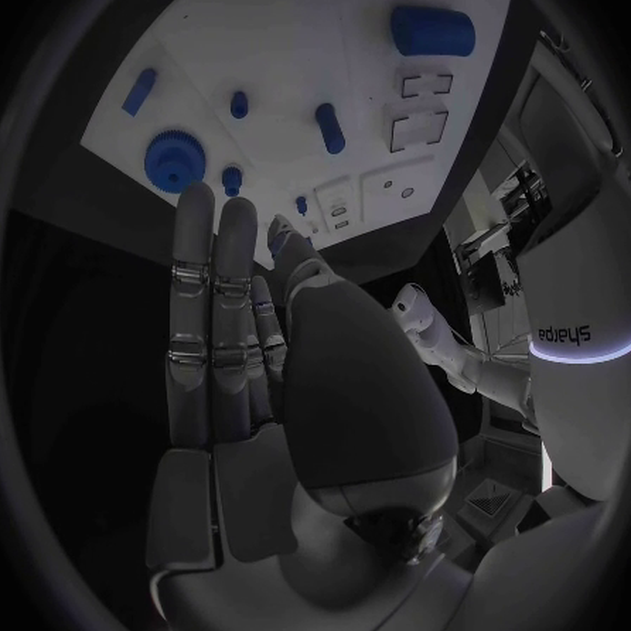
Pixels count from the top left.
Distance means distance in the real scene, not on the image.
The straight-line distance between the point at 412,215 and the point at 425,139 is 8 inches.
The segment joining the point at 461,236 and the point at 435,208 has a length of 47 inches.
The distance from the camera to the point at 461,236 is 45 inches.
In camera coordinates, the point at 169,181 has a depth of 5 inches.
